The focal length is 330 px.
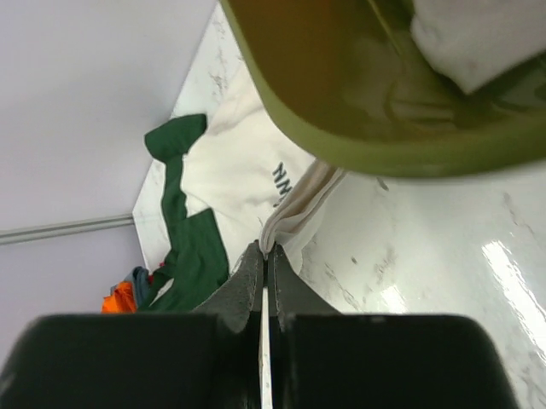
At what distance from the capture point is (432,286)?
25.4cm

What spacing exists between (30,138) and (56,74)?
0.164 meters

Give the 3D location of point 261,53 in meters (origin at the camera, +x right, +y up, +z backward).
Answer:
(-0.004, 0.057, -0.123)

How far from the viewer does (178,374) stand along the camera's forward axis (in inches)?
1.20

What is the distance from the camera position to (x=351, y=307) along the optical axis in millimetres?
326

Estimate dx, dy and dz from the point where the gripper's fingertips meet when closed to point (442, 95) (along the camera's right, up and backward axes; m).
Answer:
(0.097, 0.082, -0.036)

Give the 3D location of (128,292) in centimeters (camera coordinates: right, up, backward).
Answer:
(-28.9, -17.7, -67.1)

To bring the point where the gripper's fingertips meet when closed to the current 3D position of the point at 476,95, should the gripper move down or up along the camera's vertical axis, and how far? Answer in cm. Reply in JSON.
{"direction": "up", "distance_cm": 8.1}

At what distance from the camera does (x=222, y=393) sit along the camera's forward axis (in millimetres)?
43

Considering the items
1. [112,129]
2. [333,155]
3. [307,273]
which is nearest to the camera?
[333,155]

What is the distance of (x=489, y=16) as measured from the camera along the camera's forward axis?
0.169m

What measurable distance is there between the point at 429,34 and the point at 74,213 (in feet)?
3.109

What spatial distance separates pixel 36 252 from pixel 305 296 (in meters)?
1.025

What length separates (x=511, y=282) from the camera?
211 millimetres

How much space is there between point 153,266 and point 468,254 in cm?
80.7

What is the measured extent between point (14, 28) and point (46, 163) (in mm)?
315

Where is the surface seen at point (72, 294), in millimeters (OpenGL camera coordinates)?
(-534, -240, -889)

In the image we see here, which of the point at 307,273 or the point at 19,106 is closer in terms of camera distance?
the point at 307,273

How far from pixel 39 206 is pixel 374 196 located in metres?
0.823

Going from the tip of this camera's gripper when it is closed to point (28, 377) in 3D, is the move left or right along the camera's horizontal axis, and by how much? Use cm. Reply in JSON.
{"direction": "left", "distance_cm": 2.0}

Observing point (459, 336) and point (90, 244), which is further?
point (90, 244)

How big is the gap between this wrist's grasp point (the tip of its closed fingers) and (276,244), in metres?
0.009

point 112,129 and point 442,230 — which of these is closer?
point 442,230

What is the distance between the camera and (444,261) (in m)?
0.245

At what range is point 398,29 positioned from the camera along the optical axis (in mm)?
194

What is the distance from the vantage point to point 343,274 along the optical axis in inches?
12.97

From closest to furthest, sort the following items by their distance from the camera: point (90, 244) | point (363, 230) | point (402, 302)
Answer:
point (402, 302) < point (363, 230) < point (90, 244)
